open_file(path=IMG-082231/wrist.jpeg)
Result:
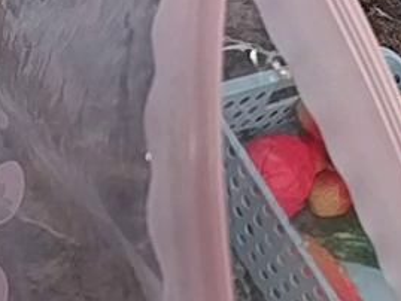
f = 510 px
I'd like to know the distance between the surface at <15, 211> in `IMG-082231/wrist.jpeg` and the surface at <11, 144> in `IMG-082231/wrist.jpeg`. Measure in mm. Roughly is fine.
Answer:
54
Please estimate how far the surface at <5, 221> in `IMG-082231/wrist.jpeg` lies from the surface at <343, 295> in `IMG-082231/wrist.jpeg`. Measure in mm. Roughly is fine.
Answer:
228
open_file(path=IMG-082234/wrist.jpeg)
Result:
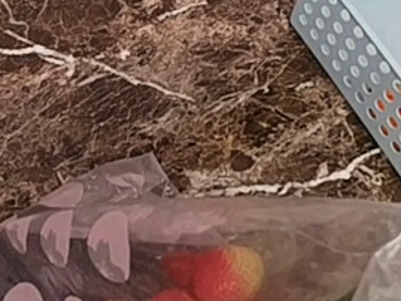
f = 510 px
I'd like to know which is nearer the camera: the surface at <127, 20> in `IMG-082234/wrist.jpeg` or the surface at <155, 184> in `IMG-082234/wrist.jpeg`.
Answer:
surface at <155, 184> in `IMG-082234/wrist.jpeg`
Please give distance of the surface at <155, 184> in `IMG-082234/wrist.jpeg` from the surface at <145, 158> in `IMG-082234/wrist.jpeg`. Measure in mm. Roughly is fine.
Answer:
20
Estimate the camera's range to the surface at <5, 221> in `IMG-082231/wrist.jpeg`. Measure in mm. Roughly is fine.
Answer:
319
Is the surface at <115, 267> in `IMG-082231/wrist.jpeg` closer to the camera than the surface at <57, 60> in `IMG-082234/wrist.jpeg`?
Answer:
yes
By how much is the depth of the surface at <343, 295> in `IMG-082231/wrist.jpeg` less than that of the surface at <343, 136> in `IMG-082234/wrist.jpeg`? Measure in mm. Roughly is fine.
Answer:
50
